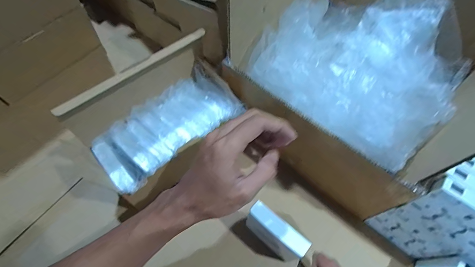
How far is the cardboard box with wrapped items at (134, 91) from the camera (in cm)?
36.1
